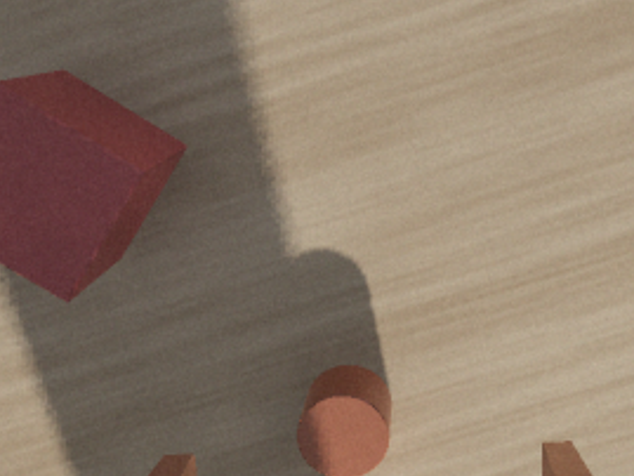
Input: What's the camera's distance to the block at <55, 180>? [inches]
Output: about 8.8 in
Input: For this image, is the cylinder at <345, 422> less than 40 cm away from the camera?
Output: yes
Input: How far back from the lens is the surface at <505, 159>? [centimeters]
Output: about 24.9 cm
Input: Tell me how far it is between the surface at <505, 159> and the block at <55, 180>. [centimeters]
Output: about 12.6 cm
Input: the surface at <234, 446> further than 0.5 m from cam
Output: no
